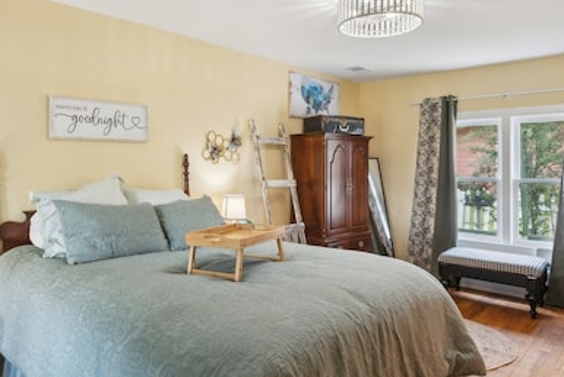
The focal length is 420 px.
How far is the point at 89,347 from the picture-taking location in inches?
57.1

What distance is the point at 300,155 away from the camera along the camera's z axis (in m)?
4.49

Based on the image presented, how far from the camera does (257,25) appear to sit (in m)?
3.17

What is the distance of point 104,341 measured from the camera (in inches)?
55.5

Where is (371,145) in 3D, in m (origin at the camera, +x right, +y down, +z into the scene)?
(1.11, -0.57, 5.60)

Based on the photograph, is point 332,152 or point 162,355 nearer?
point 162,355

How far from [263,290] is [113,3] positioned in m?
2.15

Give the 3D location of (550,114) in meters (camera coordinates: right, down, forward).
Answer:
(2.57, -0.75, 4.55)

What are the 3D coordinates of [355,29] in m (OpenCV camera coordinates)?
(0.46, -1.03, 2.75)

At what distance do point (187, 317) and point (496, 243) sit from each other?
14.2ft

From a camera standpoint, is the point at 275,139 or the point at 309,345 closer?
the point at 309,345

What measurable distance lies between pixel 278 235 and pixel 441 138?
3309 millimetres

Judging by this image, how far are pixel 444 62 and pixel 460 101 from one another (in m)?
0.59

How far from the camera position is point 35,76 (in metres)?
2.45

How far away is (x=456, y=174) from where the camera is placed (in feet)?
16.4

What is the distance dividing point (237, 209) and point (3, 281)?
186cm

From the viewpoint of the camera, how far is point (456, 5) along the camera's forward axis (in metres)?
2.92

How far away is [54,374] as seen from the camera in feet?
5.15

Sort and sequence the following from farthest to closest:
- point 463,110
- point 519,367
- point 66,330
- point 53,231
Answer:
point 463,110 → point 519,367 → point 53,231 → point 66,330

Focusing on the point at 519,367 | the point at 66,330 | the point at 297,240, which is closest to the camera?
the point at 66,330

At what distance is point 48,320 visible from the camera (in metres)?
1.67

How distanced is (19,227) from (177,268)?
1.14 metres

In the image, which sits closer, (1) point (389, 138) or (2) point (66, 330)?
(2) point (66, 330)
